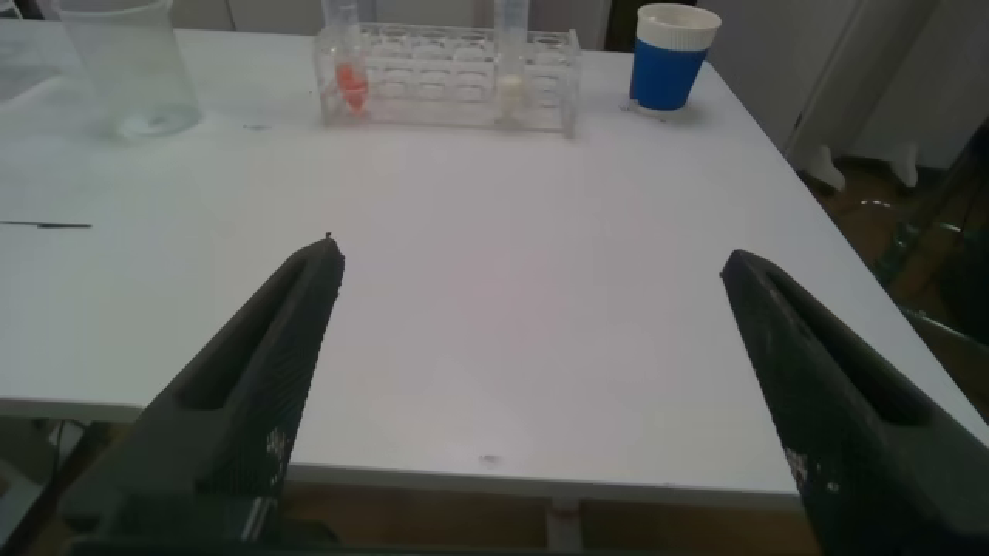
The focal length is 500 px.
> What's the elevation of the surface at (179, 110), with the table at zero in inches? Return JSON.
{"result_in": 0.7}
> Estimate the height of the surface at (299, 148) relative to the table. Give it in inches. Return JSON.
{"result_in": 0.0}
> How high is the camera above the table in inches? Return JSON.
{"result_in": 9.0}
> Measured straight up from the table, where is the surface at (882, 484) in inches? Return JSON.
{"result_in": 6.3}
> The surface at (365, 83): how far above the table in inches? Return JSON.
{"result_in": 1.4}
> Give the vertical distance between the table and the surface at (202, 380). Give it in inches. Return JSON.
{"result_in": 6.3}
